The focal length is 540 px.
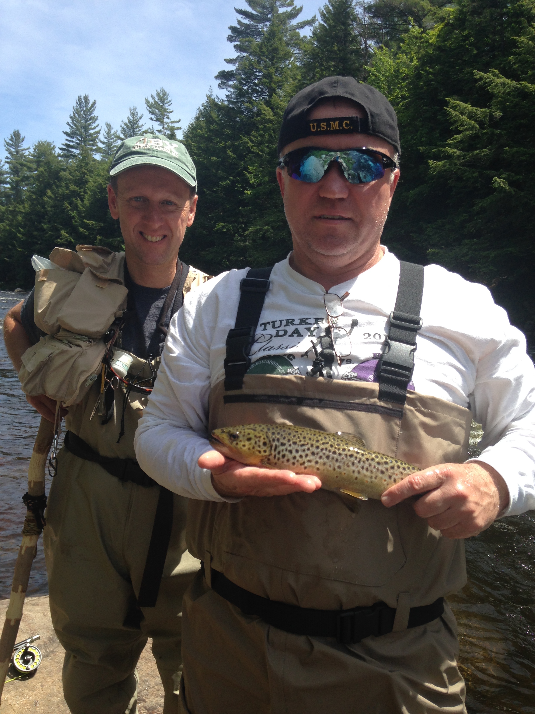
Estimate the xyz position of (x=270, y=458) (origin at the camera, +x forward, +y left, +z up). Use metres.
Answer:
(1.85, -0.01, -0.35)

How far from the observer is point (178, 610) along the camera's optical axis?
10.1 feet

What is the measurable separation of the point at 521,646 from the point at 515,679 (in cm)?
48

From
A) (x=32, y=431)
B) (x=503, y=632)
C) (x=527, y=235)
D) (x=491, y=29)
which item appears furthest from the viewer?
(x=491, y=29)

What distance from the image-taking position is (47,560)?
325cm

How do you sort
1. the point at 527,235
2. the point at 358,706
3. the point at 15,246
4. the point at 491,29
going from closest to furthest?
1. the point at 358,706
2. the point at 527,235
3. the point at 491,29
4. the point at 15,246

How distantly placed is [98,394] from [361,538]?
74.8 inches

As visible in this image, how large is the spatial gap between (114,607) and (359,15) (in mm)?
50561

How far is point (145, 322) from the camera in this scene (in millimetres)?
3285

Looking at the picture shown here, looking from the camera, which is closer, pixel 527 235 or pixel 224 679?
pixel 224 679

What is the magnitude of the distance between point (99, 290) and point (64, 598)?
1.73 metres

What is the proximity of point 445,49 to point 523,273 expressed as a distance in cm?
1395

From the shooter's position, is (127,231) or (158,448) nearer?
(158,448)

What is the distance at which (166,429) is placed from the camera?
6.92ft

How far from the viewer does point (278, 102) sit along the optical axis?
47.1 metres

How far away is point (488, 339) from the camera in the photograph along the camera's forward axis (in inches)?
77.1

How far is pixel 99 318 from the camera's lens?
309 cm

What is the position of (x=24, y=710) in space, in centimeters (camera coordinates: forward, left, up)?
(318, 142, -207)

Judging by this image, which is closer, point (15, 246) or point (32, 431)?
point (32, 431)

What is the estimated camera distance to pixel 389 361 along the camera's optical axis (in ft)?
6.30

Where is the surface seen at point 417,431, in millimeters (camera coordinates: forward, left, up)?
(1877, -518, -256)

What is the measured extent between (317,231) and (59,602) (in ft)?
8.04

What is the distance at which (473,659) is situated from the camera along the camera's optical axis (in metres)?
4.44
